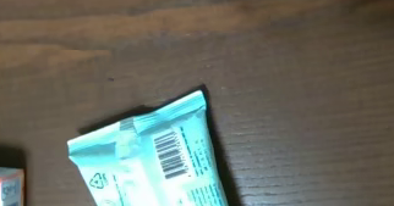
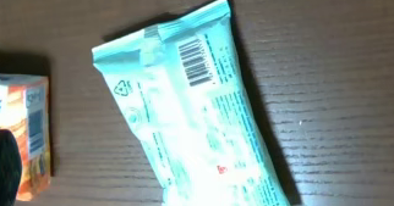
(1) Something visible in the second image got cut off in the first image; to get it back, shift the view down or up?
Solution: Down
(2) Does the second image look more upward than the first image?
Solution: No
